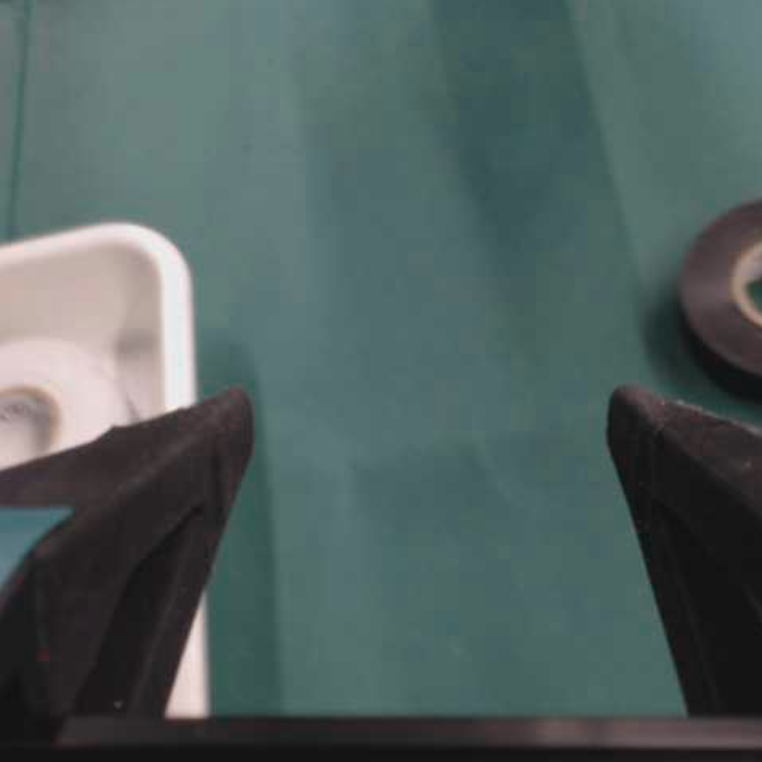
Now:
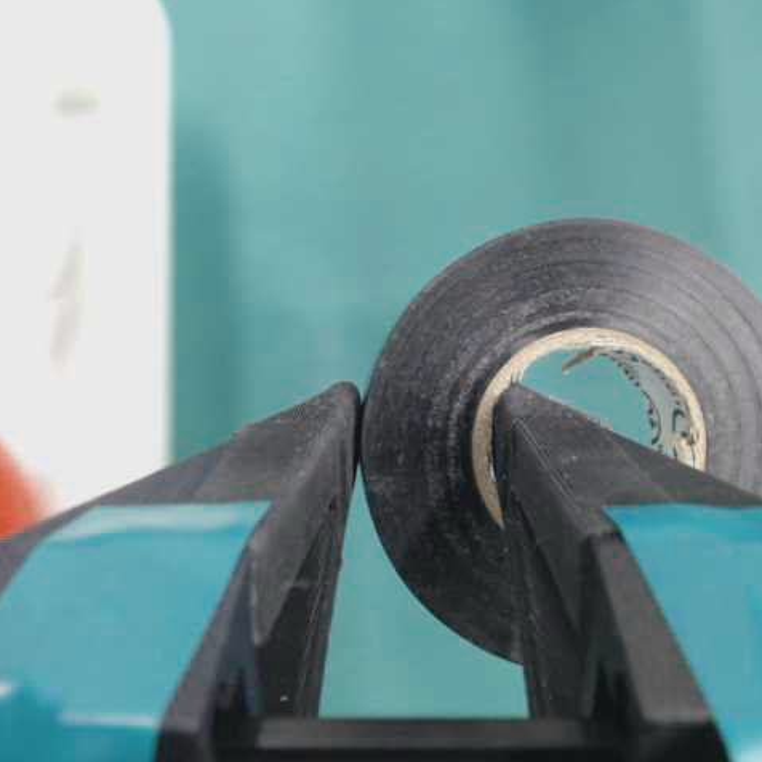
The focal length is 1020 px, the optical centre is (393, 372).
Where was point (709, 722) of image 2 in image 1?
on the gripper
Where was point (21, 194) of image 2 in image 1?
[91, 412]
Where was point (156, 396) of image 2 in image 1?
hidden
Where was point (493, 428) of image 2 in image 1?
moved
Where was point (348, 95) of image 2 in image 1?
[338, 296]
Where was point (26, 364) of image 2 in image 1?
hidden
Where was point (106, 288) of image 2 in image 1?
hidden
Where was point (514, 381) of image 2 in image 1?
moved
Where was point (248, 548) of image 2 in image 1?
on the gripper
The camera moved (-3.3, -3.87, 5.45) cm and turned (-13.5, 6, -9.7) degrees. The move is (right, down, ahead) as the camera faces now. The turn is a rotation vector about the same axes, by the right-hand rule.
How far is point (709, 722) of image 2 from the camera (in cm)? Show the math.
In image 1: it moves with the camera, so can't triangulate
Depth ≈ 6.8 cm
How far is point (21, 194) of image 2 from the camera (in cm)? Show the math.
In image 1: (91, 412)
Lens distortion: small
Corrected for the turn = (91, 412) rotated by (13.5, -6, 9.7) degrees = (-20, 102)
Disparity in y = 102 - 194 = -92 px
Pixels from centre = 102 - 372 = -270 px
Depth = (focal length * move down - pixels from centre * move ahead) / disparity = (1020 * (-3.87) - (-270) * 5.45) / (-92) = (-3947.4 - (-1471.5)) / (-92) = -2475.9 / (-92) = 26.9 cm
